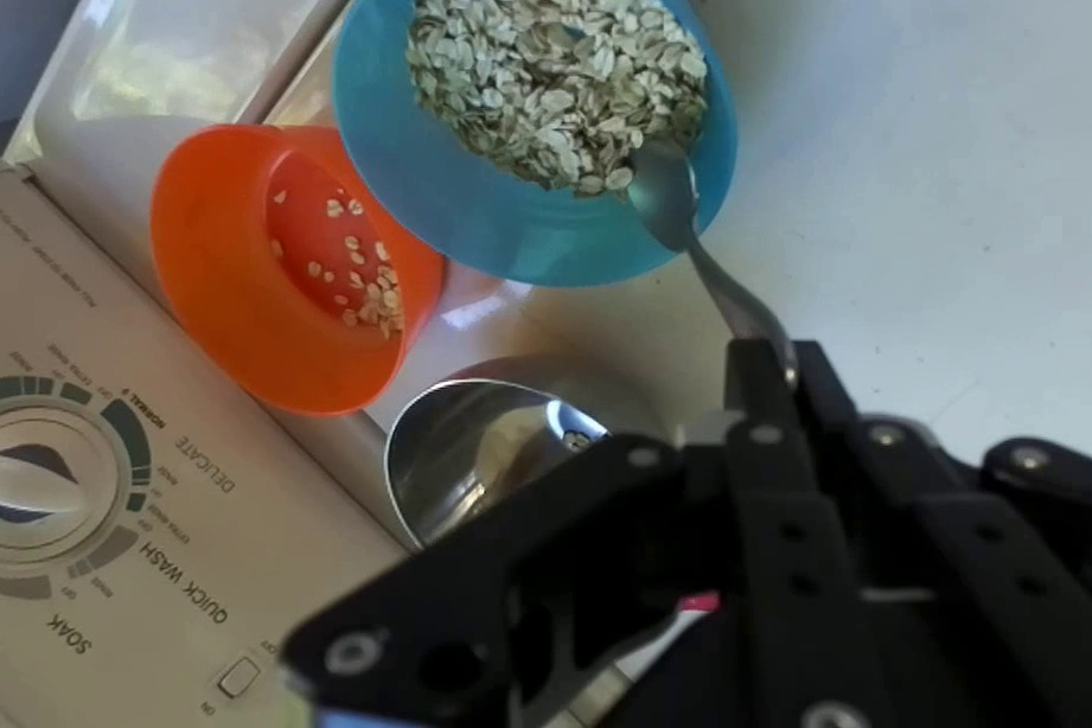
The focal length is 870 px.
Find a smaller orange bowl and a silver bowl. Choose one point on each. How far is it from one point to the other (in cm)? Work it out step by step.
Smaller orange bowl: at (272, 228), depth: about 38.2 cm
Silver bowl: at (515, 412), depth: about 35.0 cm
Offset in the image plane: about 13.4 cm
Depth offset = 38.2 - 35.0 = 3.2 cm
Straight-line distance = sqrt(offset in the image plane^2 + depth offset^2) = sqrt(13.4^2 + 3.2^2) = 13.8 cm
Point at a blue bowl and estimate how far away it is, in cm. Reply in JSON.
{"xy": [541, 237], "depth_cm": 29.3}
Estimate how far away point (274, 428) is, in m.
0.420
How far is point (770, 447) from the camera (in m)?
0.124
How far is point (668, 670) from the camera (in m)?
0.086
